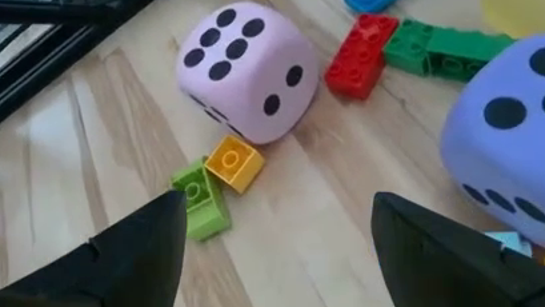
Question: Which of these is closer to the viewer: the surface at (531,224) or the pink die at pixel (251,72)?
Answer: the surface at (531,224)

Question: What is the true 3D distance from the surface at (492,279) to the pink die at pixel (251,72), in mm?
Answer: 235 mm

Question: Check whether the surface at (321,252) lies at a greater depth than the surface at (129,30). Reply YES or NO.
Answer: NO

Question: What is the depth value of the surface at (492,279), in mm?
Answer: 67 mm

Question: need distance the green block at pixel (451,44) to the surface at (125,263)
[mm]
Answer: 275 mm

